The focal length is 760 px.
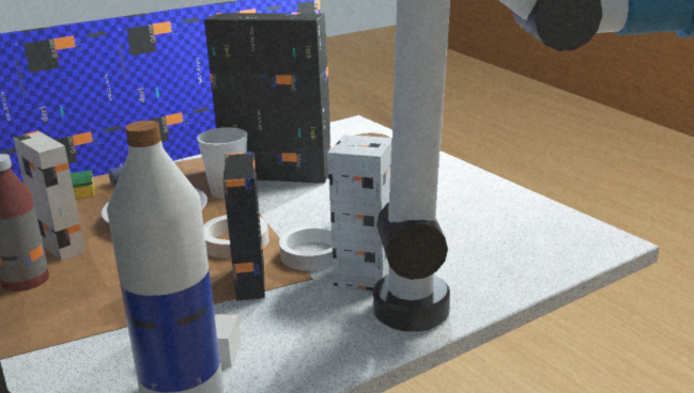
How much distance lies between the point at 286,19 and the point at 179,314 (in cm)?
64.1

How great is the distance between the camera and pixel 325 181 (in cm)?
134.5

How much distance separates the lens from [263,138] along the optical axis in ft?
4.36

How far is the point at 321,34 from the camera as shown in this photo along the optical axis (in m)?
1.26

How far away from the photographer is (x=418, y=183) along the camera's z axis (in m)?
0.86

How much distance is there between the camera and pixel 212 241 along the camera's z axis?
1.10 metres

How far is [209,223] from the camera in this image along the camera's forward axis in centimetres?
115.8

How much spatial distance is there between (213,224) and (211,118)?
565 millimetres

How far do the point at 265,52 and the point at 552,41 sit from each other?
0.58 m

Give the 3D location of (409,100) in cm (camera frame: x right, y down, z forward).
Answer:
(6.8, -10.4, 82.5)

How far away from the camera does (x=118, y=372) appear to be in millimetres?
874

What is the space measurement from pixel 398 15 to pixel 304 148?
0.55 meters

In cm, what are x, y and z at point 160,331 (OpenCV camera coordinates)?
(-18.1, 13.2, 74.4)

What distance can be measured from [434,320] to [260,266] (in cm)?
23.4

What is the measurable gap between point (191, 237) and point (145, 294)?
7.0 centimetres

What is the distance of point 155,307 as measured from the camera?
2.403 feet

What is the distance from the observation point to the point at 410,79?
81.5 cm

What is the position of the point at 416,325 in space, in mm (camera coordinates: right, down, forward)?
(84, 155, 916)

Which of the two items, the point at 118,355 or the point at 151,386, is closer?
the point at 151,386
